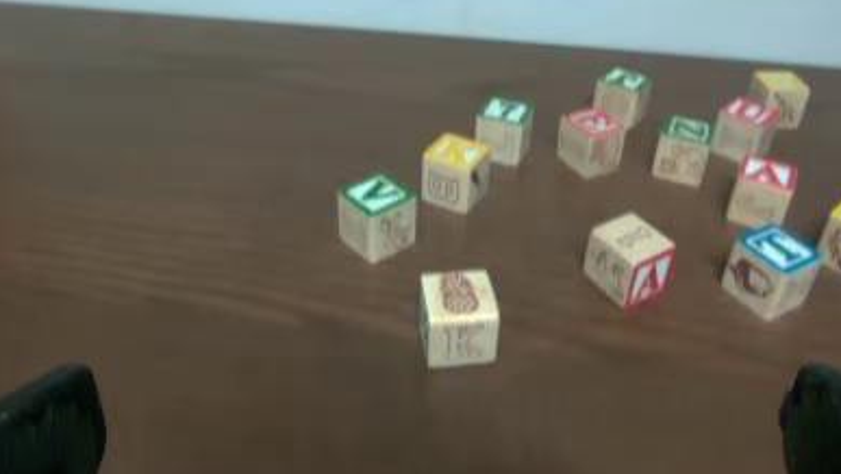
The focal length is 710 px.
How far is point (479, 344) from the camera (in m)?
0.30
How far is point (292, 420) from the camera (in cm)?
28.5
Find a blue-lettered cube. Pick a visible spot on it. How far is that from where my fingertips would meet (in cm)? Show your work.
Where the fingertips would meet: pixel (429, 407), depth ≈ 9.5 cm
Blue-lettered cube: pixel (772, 264), depth ≈ 32.9 cm
Ahead = object depth - fingertip depth = 32.9 - 9.5 = 23.4 cm
Right of the fingertips ≈ 15.8 cm
Down from the fingertips ≈ 1.6 cm
Distance = √(ahead² + right² + down²) = √(23.4² + 15.8² + 1.6²) = 28.3 cm
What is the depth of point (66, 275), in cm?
35.1
